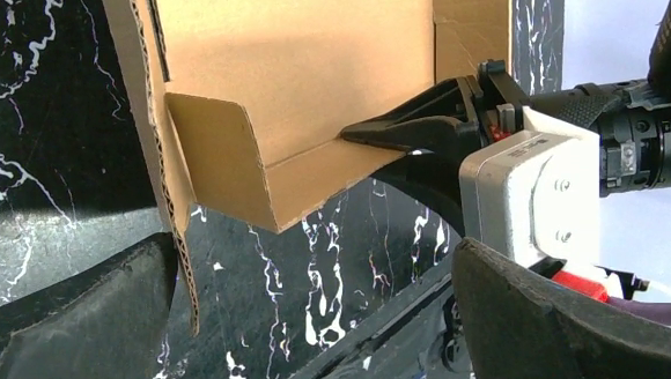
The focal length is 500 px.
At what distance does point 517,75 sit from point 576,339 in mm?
532

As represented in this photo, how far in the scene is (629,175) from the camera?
24.1cm

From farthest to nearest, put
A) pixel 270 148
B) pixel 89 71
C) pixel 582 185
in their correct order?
pixel 270 148, pixel 89 71, pixel 582 185

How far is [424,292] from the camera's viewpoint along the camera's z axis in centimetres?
45.8

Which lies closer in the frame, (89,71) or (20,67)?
(20,67)

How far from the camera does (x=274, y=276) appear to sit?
0.991 ft

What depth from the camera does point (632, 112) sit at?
23.5 cm

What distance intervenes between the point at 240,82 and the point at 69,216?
108mm

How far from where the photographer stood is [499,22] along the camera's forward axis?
0.374 meters

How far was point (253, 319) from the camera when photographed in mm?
294

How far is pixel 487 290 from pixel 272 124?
0.620 feet

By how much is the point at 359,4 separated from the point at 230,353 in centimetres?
23.4

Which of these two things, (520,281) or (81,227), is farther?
(81,227)

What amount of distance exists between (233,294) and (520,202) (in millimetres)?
170

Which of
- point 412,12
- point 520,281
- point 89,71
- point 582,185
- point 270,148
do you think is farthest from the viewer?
point 412,12

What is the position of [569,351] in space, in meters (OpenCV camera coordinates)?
(0.038, 0.026, 0.082)

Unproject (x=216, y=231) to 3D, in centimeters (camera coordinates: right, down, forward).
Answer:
(-6.3, 2.2, 26.4)

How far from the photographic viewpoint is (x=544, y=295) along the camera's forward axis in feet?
0.322

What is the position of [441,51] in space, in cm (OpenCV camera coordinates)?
(8.6, -11.3, 40.9)

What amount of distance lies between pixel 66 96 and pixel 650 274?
0.793 metres

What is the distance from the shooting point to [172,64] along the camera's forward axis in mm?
230

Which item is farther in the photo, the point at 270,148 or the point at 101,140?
the point at 270,148

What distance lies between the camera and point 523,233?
0.566 ft
